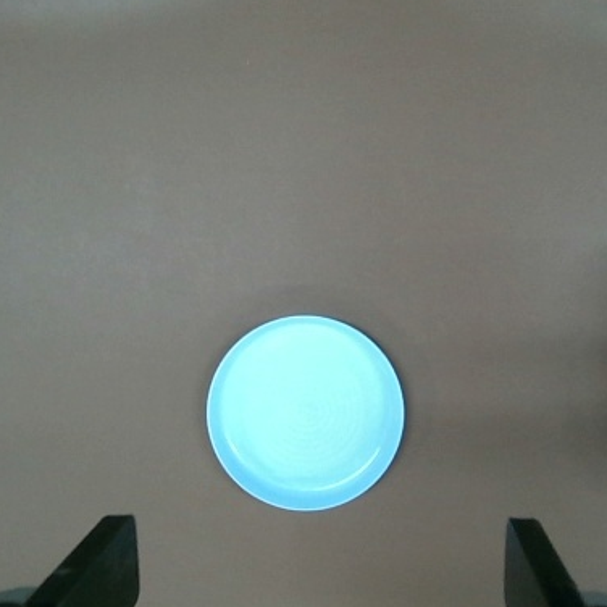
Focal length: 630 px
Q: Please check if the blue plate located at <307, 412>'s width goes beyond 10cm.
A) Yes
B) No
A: A
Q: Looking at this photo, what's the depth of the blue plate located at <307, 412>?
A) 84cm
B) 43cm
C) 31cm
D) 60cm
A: D
